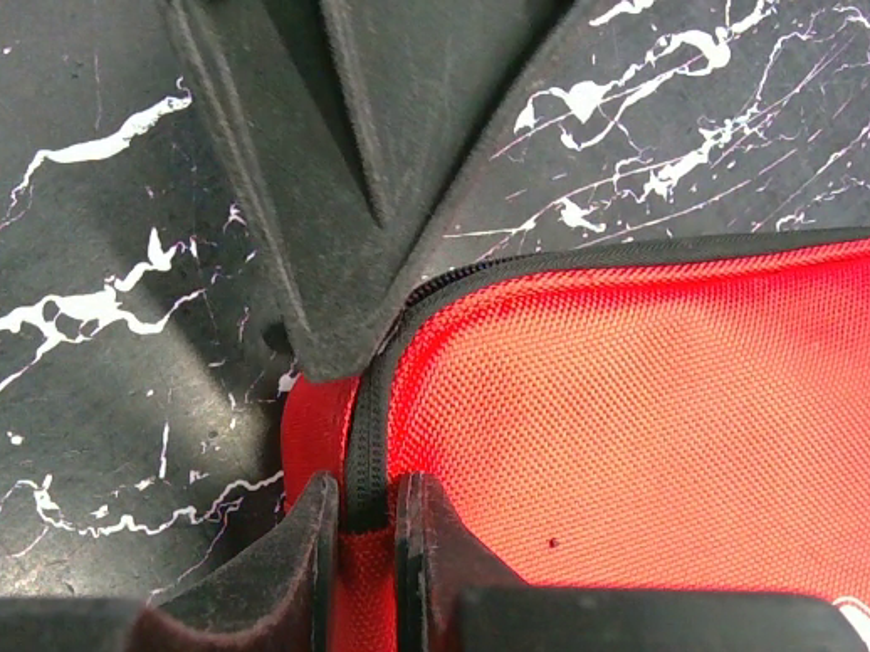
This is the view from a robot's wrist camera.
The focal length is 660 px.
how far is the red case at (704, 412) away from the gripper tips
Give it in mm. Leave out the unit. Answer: 85
